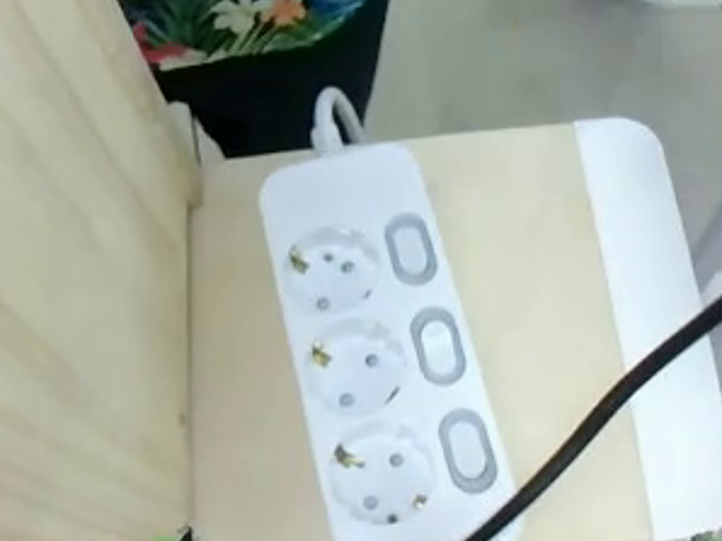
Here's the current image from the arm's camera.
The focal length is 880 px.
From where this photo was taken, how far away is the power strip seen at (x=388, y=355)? 33.1 cm
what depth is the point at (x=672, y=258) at 37.5 cm
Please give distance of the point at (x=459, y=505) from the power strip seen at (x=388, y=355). 6.3 cm
